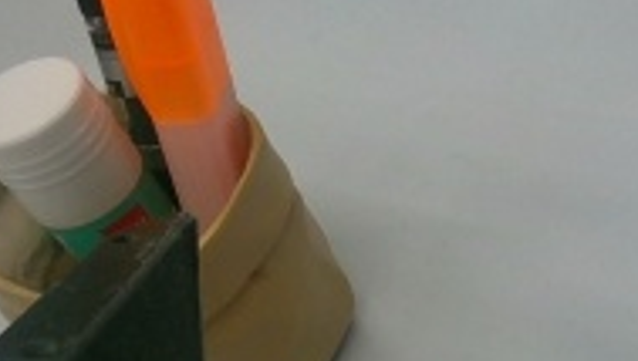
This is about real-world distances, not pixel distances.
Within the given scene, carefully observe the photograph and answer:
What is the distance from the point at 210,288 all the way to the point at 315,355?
4.9cm

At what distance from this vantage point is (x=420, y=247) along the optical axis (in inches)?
8.89

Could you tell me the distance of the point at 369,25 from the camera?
318 mm

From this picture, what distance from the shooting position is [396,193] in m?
0.245

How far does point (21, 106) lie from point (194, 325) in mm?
75

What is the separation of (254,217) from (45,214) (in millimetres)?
43

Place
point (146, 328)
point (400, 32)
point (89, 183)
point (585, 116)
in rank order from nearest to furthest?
1. point (146, 328)
2. point (89, 183)
3. point (585, 116)
4. point (400, 32)

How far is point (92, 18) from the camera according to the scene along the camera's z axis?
16.8 cm

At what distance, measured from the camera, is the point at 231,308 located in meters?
0.161

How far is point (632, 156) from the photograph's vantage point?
0.722 ft

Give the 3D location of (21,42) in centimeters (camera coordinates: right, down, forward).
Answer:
(-15.7, -7.4, 41.5)

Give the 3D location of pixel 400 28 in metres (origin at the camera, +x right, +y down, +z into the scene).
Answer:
(0.035, -0.063, 0.309)

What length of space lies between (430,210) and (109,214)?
0.107 meters

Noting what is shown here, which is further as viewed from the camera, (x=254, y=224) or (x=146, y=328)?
(x=254, y=224)

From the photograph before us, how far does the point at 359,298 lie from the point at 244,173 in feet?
0.255

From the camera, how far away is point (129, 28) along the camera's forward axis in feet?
0.468

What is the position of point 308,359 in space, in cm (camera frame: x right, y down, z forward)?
(-0.2, 4.6, 18.9)

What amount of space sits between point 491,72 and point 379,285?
0.098m

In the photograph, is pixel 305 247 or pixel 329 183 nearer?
pixel 305 247

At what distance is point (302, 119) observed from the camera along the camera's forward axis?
28.9cm

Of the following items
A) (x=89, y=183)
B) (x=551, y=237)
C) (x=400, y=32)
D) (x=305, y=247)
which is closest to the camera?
(x=89, y=183)

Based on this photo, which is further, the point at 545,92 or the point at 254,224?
the point at 545,92

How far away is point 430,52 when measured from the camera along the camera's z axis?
11.45 inches
